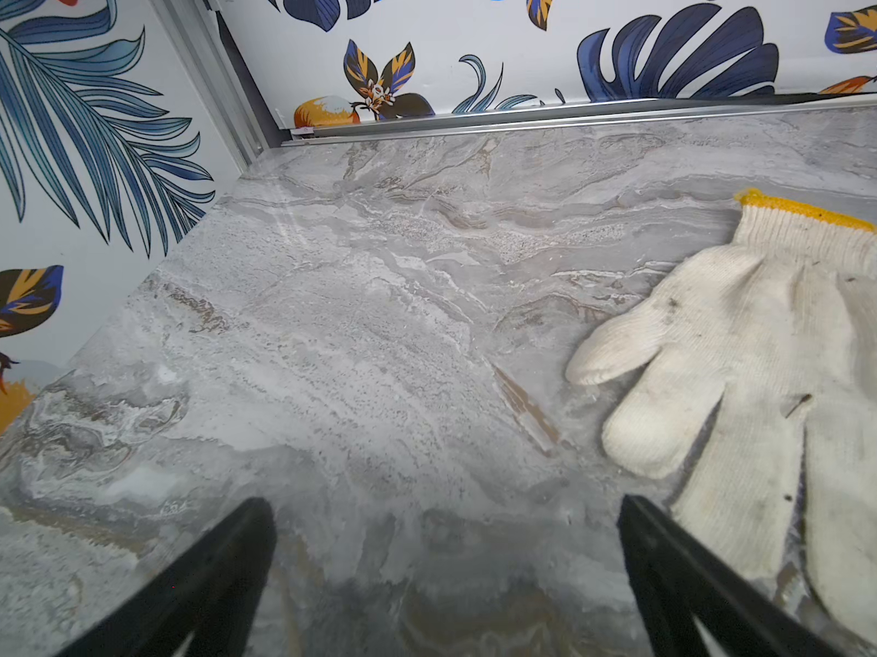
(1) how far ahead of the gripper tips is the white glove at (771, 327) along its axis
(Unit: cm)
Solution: 9 centimeters
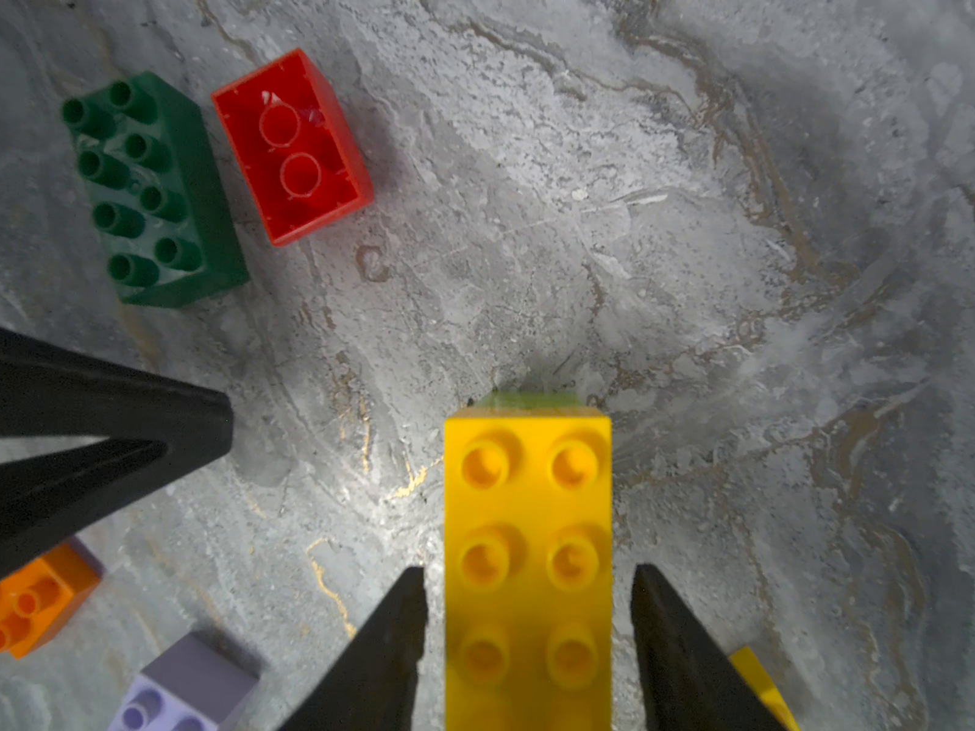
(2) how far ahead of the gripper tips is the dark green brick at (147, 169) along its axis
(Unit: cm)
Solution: 8 centimeters
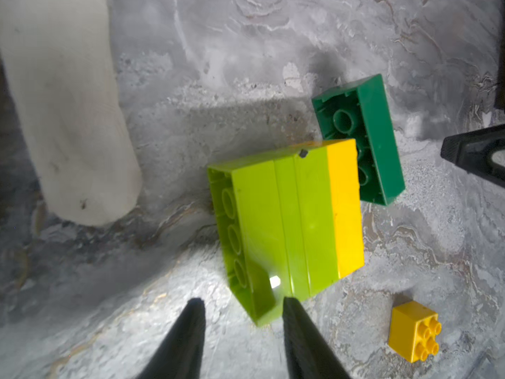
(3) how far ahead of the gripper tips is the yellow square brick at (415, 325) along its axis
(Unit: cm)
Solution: 5 centimeters
